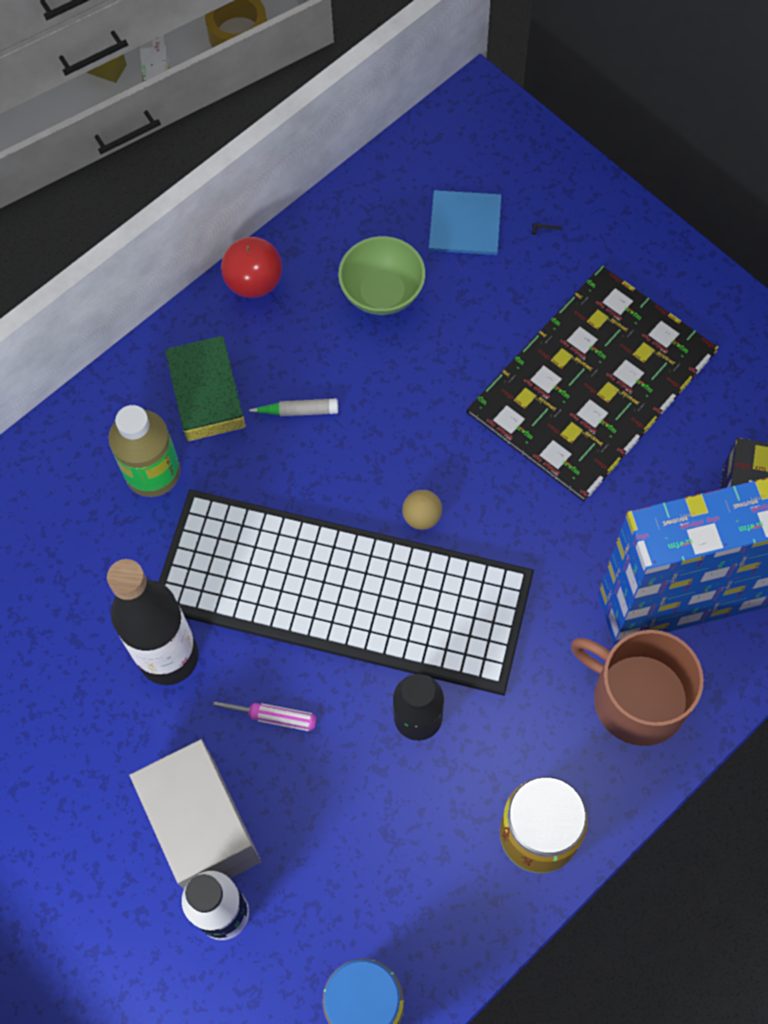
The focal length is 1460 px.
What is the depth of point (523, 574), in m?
1.444
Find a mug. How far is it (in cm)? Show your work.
Position in the image: (643, 685)
Edges: (594, 700), (697, 659)
Size in pixels = √((697 - 594)² + (700 - 659)²) = 111 px
Physical size ≈ 10.5 cm
Depth = focal length × physical size / size in pixels = 1460 × 10.5 / 111 = 138.1 cm
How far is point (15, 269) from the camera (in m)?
2.402
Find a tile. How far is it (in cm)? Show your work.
Position in the image: (465, 222)
Edges: (431, 220), (498, 224)
Size in pixels = √((498 - 431)² + (224 - 220)²) = 67 px
Physical size ≈ 7.4 cm
Depth = focal length × physical size / size in pixels = 1460 × 7.4 / 67 = 161.3 cm
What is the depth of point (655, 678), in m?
1.412
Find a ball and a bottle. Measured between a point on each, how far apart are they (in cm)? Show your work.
Ball: at (422, 509), depth ≈ 144.6 cm
Bottle: at (418, 707), depth ≈ 131.5 cm
Gap in the image plane ≈ 17.8 cm
Depth gap = 144.6 - 131.5 = 13.1 cm
Straight-line distance = √(gap in the image plane² + depth gap²) = √(17.8² + 13.1²) = 22.1 cm
